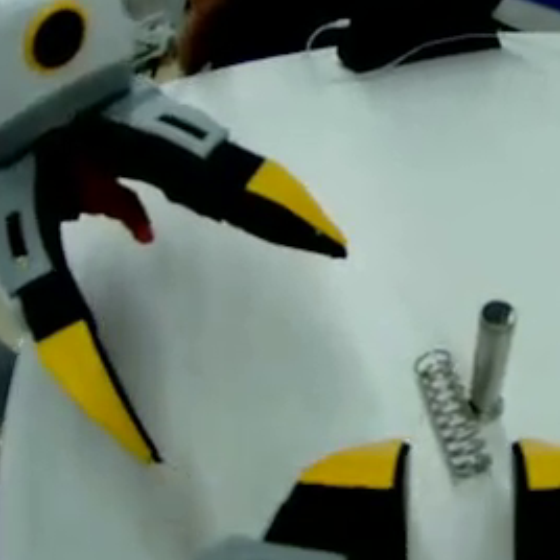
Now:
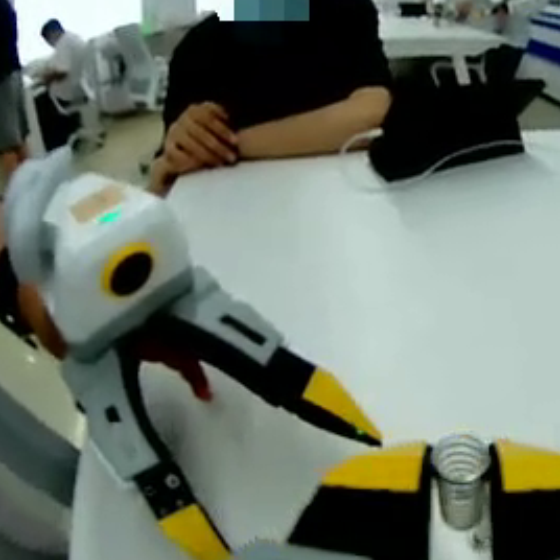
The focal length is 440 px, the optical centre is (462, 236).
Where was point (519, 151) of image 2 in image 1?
[495, 46]
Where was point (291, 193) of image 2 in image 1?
[256, 92]
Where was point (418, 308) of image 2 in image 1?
[392, 172]
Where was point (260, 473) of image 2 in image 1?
[205, 352]
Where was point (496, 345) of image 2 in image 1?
[481, 202]
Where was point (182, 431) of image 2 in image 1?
[123, 318]
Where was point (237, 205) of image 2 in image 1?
[199, 109]
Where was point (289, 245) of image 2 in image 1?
[252, 133]
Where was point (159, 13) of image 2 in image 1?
out of view
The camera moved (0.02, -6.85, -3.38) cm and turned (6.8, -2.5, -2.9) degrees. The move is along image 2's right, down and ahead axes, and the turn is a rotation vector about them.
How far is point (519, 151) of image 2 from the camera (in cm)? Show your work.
In image 1: (495, 46)
Lens distortion: too large to triangulate
Depth ≈ 64.7 cm
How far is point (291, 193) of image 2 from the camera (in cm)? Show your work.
In image 1: (256, 92)
Lens distortion: too large to triangulate
Depth ≈ 50.2 cm
